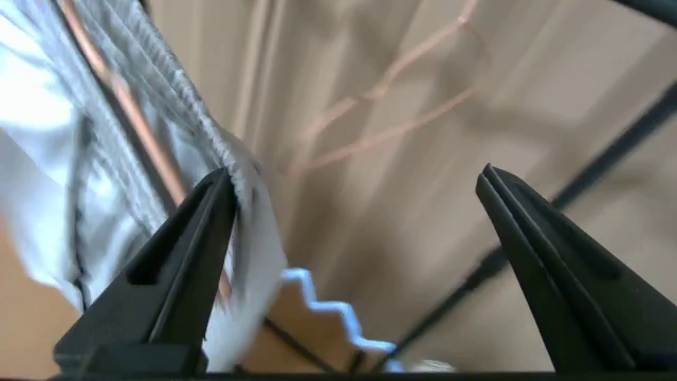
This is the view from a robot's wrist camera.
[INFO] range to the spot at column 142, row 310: 8.4cm
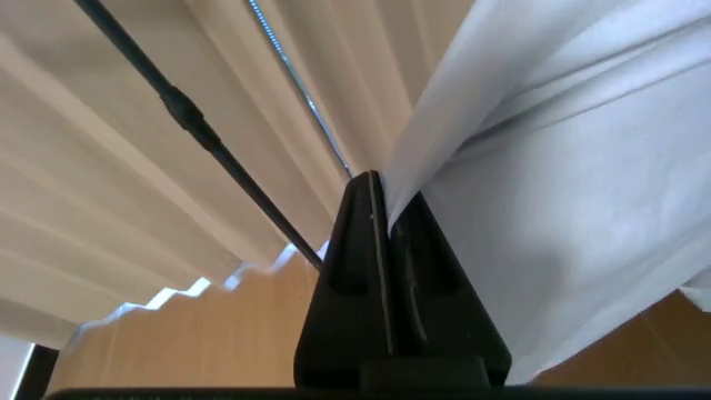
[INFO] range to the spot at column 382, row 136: 87.3cm
